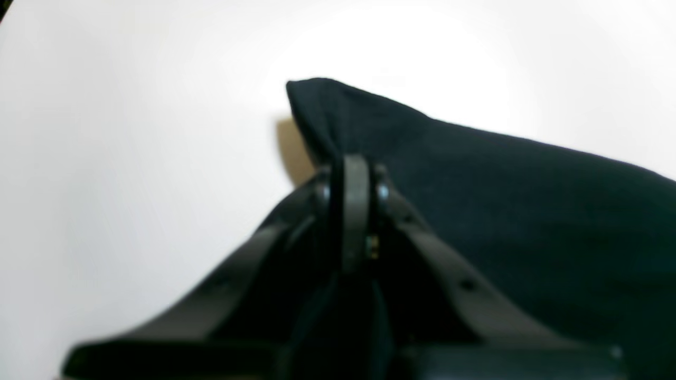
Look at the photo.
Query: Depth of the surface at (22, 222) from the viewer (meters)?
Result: Roughly 0.122 m.
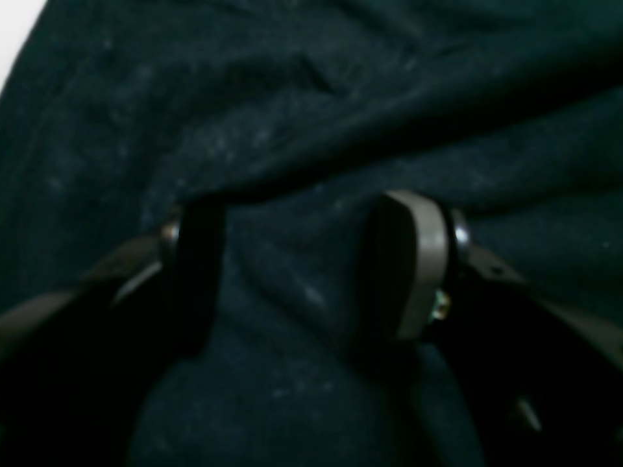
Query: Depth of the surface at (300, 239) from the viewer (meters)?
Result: Roughly 0.109 m.
